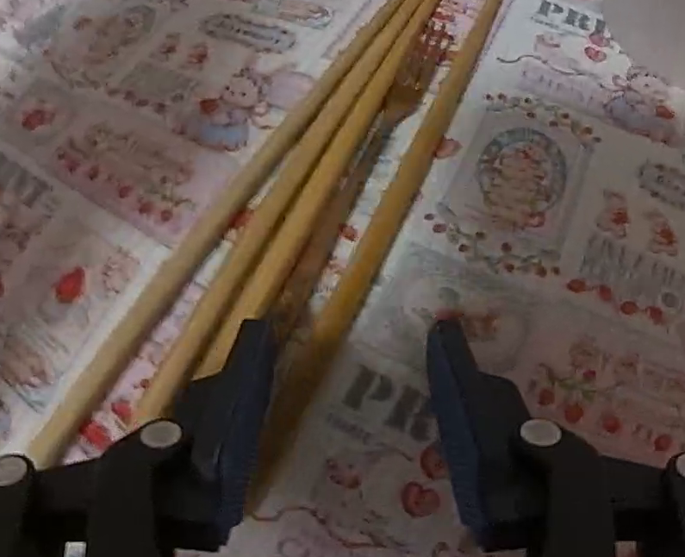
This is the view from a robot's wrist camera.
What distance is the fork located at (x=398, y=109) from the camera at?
164 millimetres, roughly.
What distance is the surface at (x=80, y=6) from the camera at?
209 millimetres, roughly.
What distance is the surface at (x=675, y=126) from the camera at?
154 millimetres, roughly.
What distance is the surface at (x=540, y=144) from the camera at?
155 millimetres, roughly.
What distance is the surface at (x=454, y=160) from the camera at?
155 millimetres, roughly.
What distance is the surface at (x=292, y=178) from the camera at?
151 millimetres, roughly.
